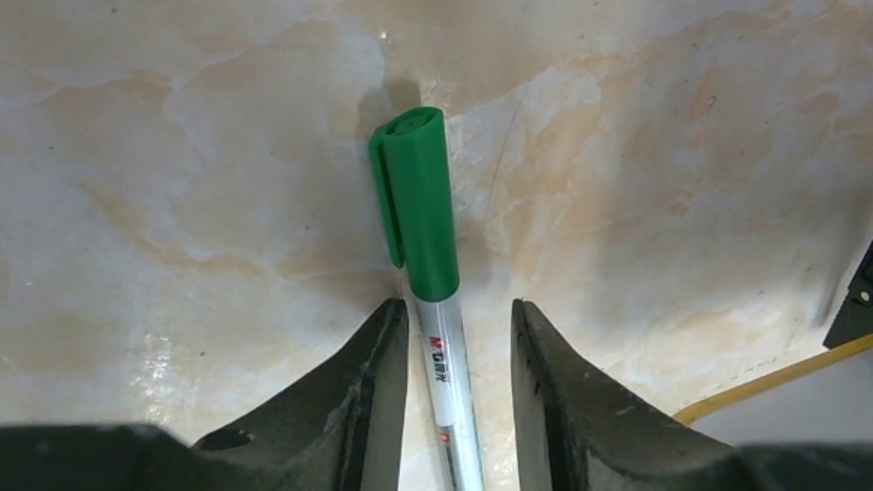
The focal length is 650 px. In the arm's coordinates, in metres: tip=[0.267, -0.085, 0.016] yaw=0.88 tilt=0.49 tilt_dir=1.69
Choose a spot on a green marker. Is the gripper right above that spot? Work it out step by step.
Green marker: at (409, 142)
Going straight down, the gripper lands at: (458, 317)
Offset right in the picture ≈ -0.011 m
Offset up in the picture ≈ 0.047 m
Picture right, in the arm's axes = (cos(yaw), sin(yaw)) = (cos(0.88), sin(0.88)) = (0.637, 0.771)
Picture up, in the arm's axes = (-sin(yaw), cos(yaw)) = (-0.771, 0.637)
Move = offset right * picture right + offset up * picture up = -0.011 * (0.637, 0.771) + 0.047 * (-0.771, 0.637) = (-0.043, 0.021) m
Goal = tip + move = (0.267, -0.085) + (-0.043, 0.021) = (0.224, -0.064) m
Distance to move = sqrt((-0.043)^2 + 0.021^2) = 0.048 m
Lined up (within 0.02 m)? 0.048 >= 0.02, so no
